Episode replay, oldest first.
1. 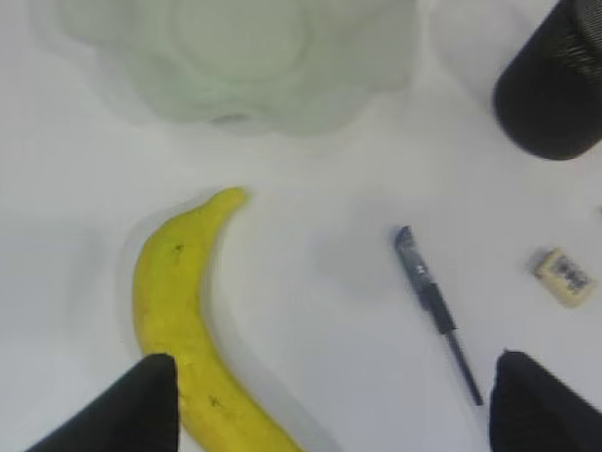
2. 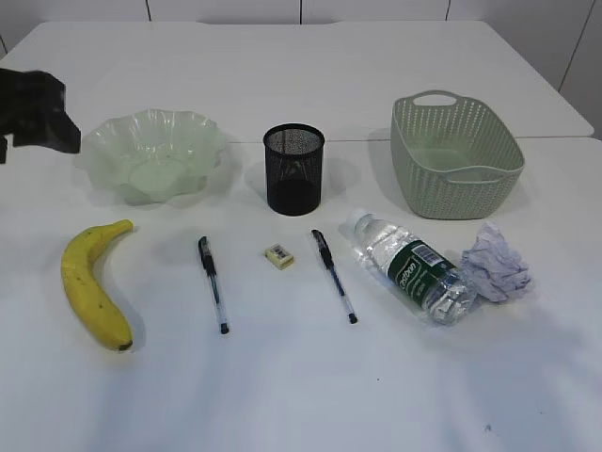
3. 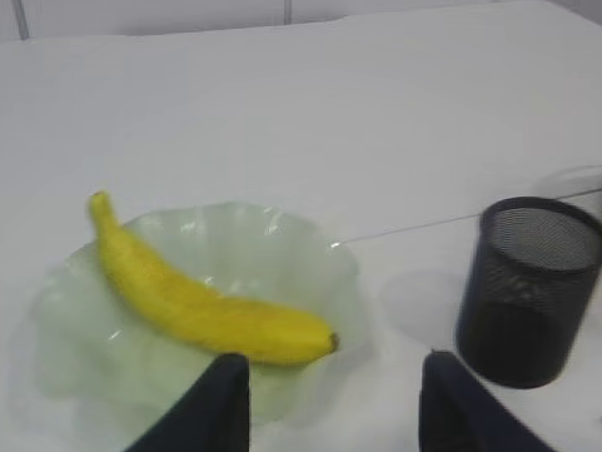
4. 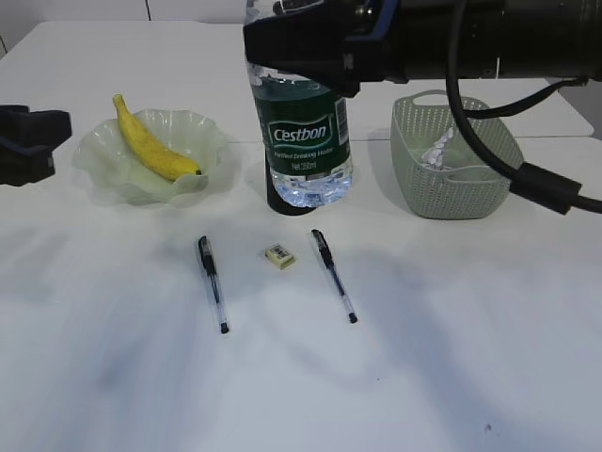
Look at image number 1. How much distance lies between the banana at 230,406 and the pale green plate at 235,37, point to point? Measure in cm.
Straight line: 23.9 cm.
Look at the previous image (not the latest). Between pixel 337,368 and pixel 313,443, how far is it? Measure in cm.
roughly 6.2 cm
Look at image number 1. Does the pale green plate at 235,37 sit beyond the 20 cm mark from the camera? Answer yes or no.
Yes.
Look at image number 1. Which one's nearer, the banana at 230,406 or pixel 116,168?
The banana at 230,406 is closer.
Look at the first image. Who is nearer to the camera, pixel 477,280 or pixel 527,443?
Pixel 527,443, by the look of it.
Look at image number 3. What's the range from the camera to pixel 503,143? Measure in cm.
Roughly 69.8 cm from the viewpoint.
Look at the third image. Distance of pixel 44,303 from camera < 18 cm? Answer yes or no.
No.
